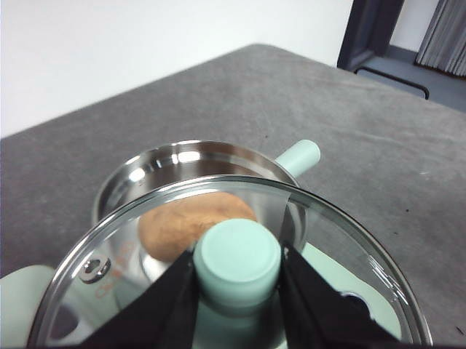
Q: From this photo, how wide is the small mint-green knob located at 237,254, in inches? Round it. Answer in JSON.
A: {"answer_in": 1}
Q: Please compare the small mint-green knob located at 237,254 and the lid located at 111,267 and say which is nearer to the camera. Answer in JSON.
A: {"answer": "small mint-green knob"}
